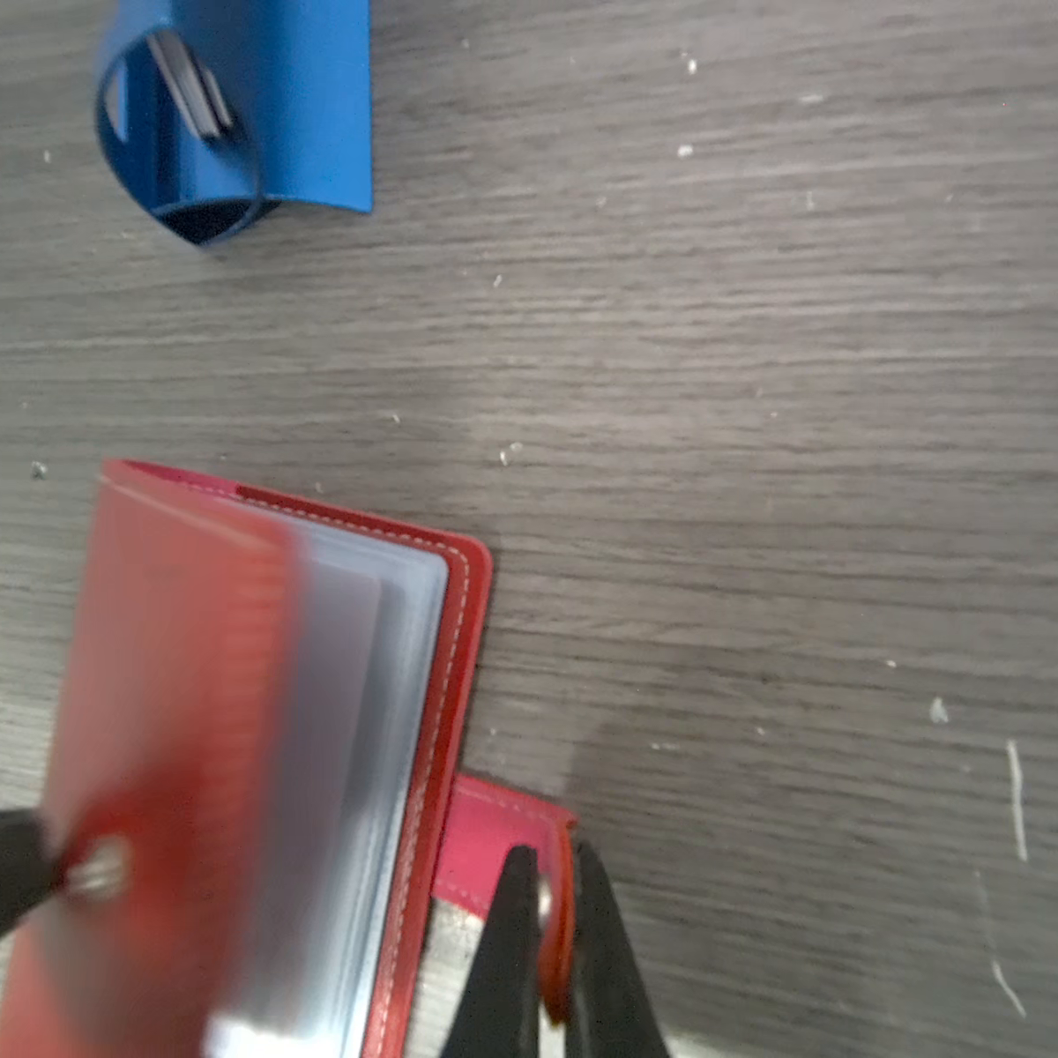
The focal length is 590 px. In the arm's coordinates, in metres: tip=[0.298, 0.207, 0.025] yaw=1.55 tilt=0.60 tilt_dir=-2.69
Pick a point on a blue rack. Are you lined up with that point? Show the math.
Blue rack: at (260, 120)
Spot straight below the gripper: (576, 836)
Error right in the picture: about -0.055 m
Error up in the picture: about 0.123 m
Picture right, in the arm's axes = (cos(yaw), sin(yaw)) = (cos(1.55), sin(1.55)) = (0.021, 1.000)
Picture up, in the arm's axes = (-sin(yaw), cos(yaw)) = (-1.000, 0.021)
Move = error right * picture right + error up * picture up = -0.055 * (0.021, 1.000) + 0.123 * (-1.000, 0.021) = (-0.124, -0.052) m
New position = tip + move = (0.298, 0.207) + (-0.124, -0.052) = (0.174, 0.155) m
Distance to move = sqrt((-0.124)^2 + (-0.052)^2) = 0.134 m
Lined up (within 0.02 m)? 0.134 >= 0.02, so no
